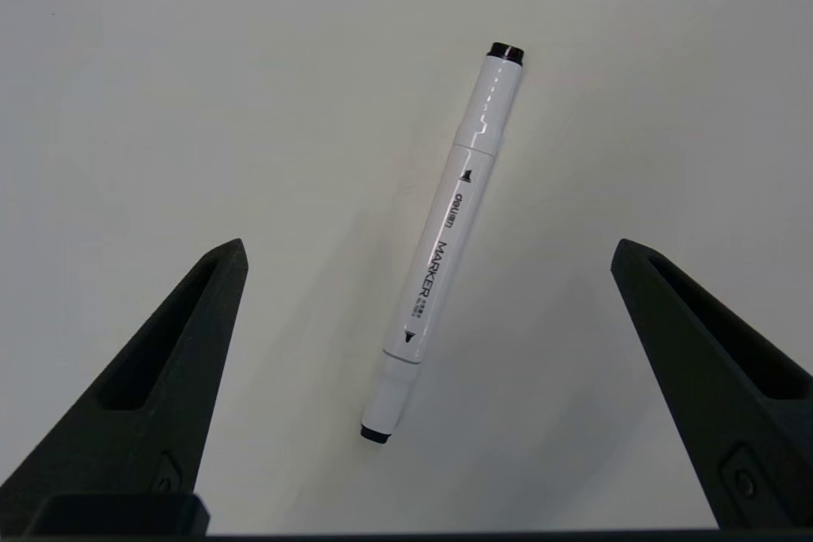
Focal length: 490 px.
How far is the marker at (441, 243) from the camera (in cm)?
18.0
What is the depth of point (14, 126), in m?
0.209
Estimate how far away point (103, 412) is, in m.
0.071
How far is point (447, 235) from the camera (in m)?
0.172
